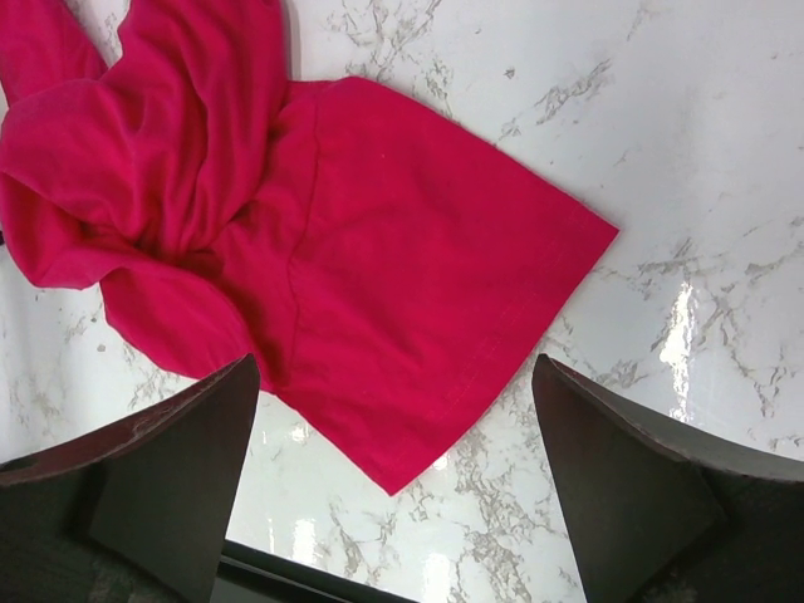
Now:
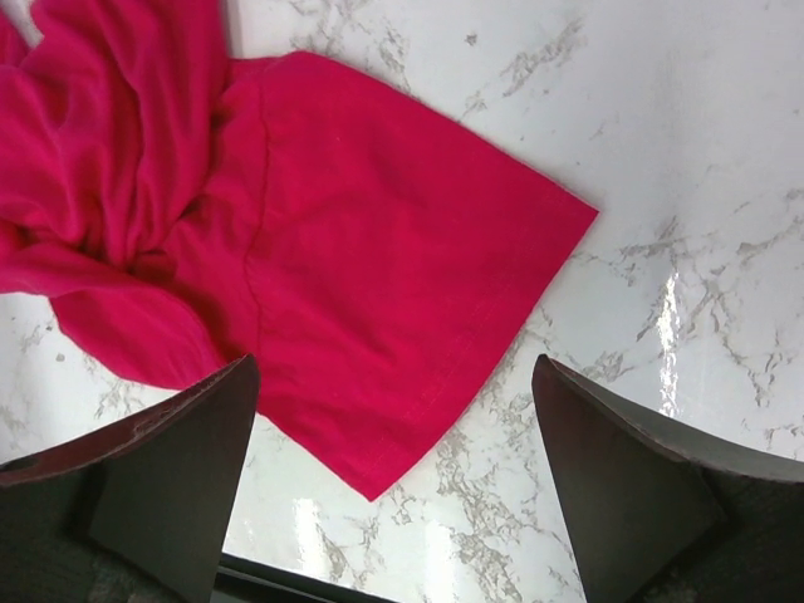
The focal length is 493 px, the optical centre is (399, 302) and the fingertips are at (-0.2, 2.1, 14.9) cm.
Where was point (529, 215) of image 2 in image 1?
[555, 231]
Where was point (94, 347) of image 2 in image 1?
[138, 337]
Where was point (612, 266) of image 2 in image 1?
[630, 281]
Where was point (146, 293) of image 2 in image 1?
[193, 288]
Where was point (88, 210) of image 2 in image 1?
[150, 209]
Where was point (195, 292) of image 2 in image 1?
[239, 289]
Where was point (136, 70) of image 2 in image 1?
[207, 87]
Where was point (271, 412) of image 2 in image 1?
[302, 407]
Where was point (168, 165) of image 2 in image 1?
[227, 172]
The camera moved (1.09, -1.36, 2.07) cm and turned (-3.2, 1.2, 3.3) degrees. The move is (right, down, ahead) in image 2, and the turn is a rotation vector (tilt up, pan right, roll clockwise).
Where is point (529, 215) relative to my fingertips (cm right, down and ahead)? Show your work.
Same point in image 1: (555, 231)
Lens distortion: small
With the camera's turn undone = (555, 231) rotated by (3.2, -1.2, -3.3) degrees = (540, 195)
Shift in y = 195 − 215 = -20 px
Pixels from centre = 195 − 302 = -107 px
Depth = (focal length × move down − pixels from centre × move ahead) / shift = (493 × (-1.36) − (-107) × 2.07) / (-20) = (-670.48 − (-221.49)) / (-20) = -448.99 / (-20) = 22.4 cm
Right of the camera = (x − centre x) × depth / focal length = (529 − 399) × 22.4 / 493 = 5.9 cm
Down from the camera = (y − centre y) × depth / focal length = (215 − 302) × 22.4 / 493 = -4.0 cm
From the fingertips = (right, down, depth) − fingertips = (5.9, -4.0, 22.4) − (-0.2, 2.1, 14.9) = (6.1, -6.1, 7.5) cm
Would closing now pinch that exact spot? no
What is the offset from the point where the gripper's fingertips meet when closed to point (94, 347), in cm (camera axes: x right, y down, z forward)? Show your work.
Same point in image 1: (138, 337)
Lens distortion: small
With the camera's turn undone = (138, 337) rotated by (3.2, -1.2, -3.3) degrees = (127, 325)
Shift in x = 127 − 94 = 33 px
Pixels from centre = 127 − 399 = -272 px
Depth = (focal length × move right − pixels from centre × move ahead) / shift = (493 × 1.09 − (-272) × 2.07) / 33 = (537.37 − (-563.04)) / 33 = 1100.41 / 33 = 33.3 cm
Right of the camera ≈ -20.9 cm
Down from the camera ≈ 3.0 cm
From the fingertips = (right, down, depth) − fingertips = (-20.9, 3.0, 33.3) − (-0.2, 2.1, 14.9) = (-20.7, 0.9, 18.4) cm
Would closing now pinch that exact spot? no
